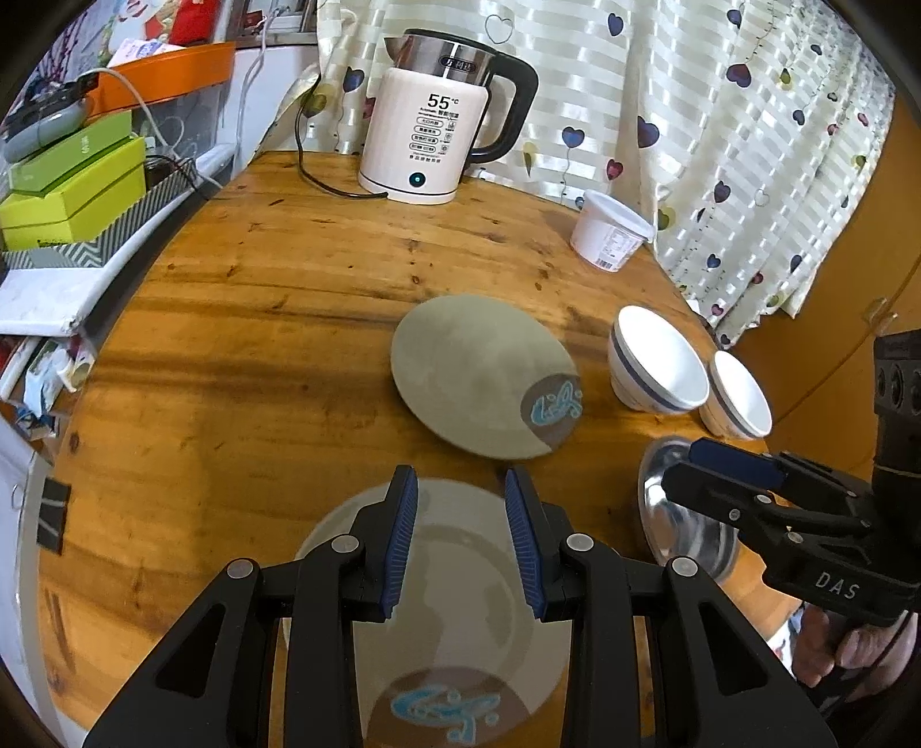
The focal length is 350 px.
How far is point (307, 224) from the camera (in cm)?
33.0
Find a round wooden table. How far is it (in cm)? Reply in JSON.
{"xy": [259, 323], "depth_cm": 23.9}
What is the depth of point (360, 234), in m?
0.343
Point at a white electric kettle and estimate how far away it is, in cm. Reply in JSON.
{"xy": [444, 138], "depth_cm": 35.5}
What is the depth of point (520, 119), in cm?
38.8
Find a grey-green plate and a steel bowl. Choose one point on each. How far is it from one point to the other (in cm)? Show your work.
Grey-green plate: pixel (484, 380), depth ~ 26.1 cm
Steel bowl: pixel (685, 524), depth ~ 23.9 cm
Offset across the image ~ 21.4 cm
Depth offset = 26.1 - 23.9 = 2.2 cm
Distance = sqrt(offset across the image**2 + depth offset**2) = sqrt(21.4**2 + 2.2**2) = 21.5 cm
